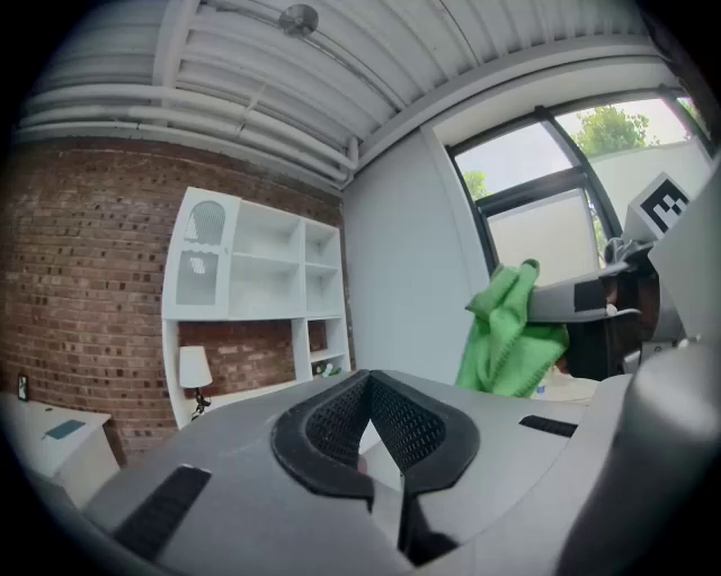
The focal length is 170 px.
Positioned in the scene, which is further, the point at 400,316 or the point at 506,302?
the point at 400,316

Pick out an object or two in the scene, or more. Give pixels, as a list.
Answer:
- ribbed white ceiling (283, 90)

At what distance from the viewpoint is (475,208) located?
3.619 ft

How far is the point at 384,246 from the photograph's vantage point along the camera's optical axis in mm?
1367

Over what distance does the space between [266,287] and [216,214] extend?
1.770 feet

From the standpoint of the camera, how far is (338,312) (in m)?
1.155

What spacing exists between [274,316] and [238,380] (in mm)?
538

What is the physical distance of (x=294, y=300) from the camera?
104.2cm

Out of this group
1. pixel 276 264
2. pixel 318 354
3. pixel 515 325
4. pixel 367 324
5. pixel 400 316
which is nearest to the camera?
pixel 515 325

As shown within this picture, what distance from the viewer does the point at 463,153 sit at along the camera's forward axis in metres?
1.237

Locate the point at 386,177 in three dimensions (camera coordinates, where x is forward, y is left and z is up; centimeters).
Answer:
(137.6, -20.1, 99.3)

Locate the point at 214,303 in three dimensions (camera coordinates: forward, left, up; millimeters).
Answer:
(624, 681, -75)

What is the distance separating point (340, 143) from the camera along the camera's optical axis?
1.431 metres

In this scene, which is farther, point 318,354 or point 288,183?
point 288,183

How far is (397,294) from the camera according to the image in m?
1.267

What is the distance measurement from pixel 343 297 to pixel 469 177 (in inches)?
59.38

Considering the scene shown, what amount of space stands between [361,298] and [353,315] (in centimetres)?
19.1

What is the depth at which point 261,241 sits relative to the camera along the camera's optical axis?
1055 millimetres
